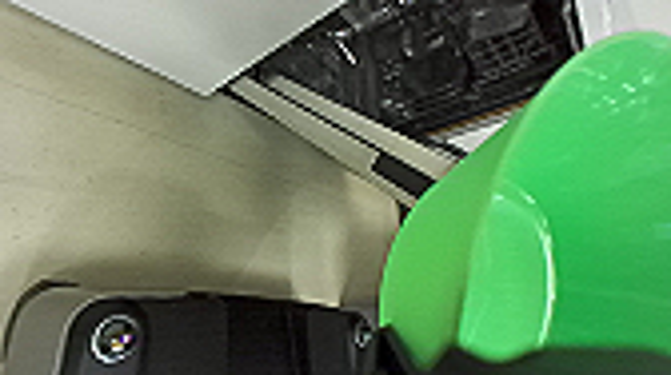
(1) how far is it the surface at (593, 57) to the surface at (273, 289)
In cm, please.
Solution: ~101.3 centimetres
(2) For this photo, is the surface at (121, 161) or the surface at (5, 177) closer to the camera?
Solution: The surface at (5, 177)
(3) If you measured from the camera, would the surface at (273, 289) or the surface at (525, 301) be closer?
Solution: The surface at (525, 301)
